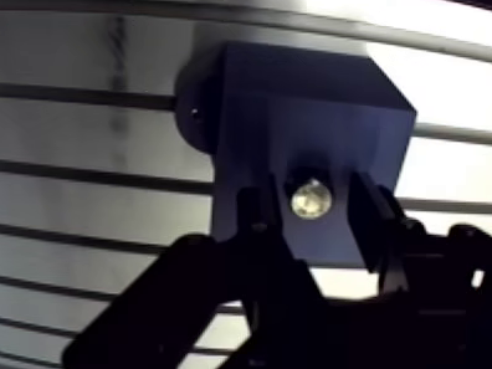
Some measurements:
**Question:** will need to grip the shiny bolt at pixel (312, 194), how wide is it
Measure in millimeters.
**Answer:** 15

